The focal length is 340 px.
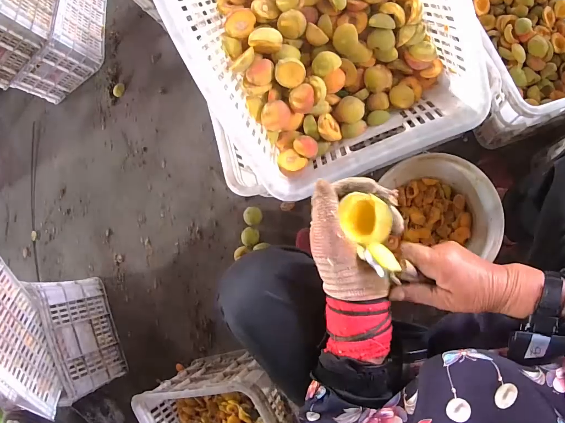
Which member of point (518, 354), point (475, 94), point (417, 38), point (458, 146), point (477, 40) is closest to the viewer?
point (518, 354)

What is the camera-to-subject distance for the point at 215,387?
1.892ft

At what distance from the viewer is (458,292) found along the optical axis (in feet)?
0.96

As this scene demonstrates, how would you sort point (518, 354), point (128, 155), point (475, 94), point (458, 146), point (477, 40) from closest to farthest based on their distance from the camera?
point (518, 354) < point (477, 40) < point (475, 94) < point (458, 146) < point (128, 155)

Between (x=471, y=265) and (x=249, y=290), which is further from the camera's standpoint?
(x=249, y=290)

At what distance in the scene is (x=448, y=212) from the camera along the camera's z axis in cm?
70.0

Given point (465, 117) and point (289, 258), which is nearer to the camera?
point (289, 258)

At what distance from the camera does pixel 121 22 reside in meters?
1.09

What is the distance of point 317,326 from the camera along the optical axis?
1.138ft

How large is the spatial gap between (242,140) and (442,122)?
294mm

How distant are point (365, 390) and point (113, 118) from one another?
1.10 m

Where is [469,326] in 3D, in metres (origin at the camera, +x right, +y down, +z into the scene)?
(0.221, 0.147, 0.349)

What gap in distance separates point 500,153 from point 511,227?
0.23 meters

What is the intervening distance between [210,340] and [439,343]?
71.0 centimetres

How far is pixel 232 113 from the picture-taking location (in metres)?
0.45

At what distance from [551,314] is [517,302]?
0.04m

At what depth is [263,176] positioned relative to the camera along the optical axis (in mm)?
487

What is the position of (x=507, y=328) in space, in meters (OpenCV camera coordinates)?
(0.298, 0.170, 0.368)

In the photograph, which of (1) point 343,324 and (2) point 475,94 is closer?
(1) point 343,324

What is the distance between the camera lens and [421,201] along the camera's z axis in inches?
28.01

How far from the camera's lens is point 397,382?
0.32 metres

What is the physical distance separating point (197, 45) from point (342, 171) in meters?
0.27

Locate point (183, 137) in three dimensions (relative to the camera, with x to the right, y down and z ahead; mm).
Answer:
(-300, -210, 953)
